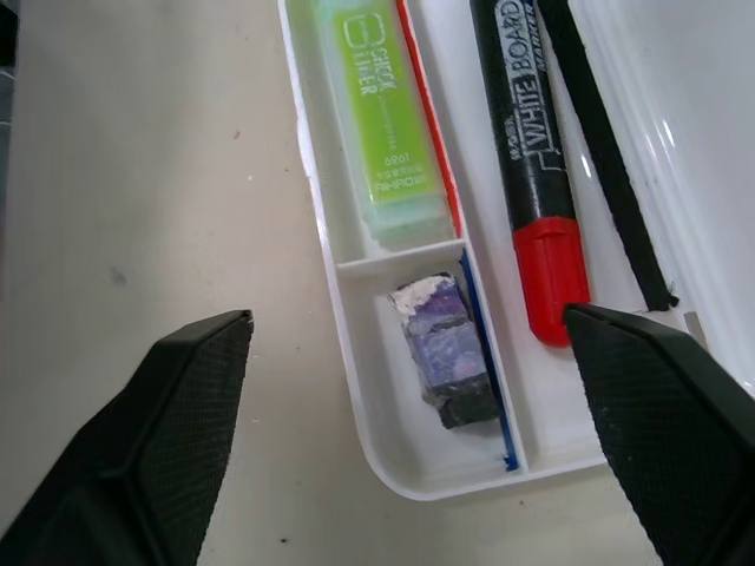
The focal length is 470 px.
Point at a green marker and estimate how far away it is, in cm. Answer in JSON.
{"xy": [392, 156], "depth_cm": 14.2}
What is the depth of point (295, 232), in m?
0.160
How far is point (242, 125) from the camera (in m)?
0.170
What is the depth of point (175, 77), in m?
0.176
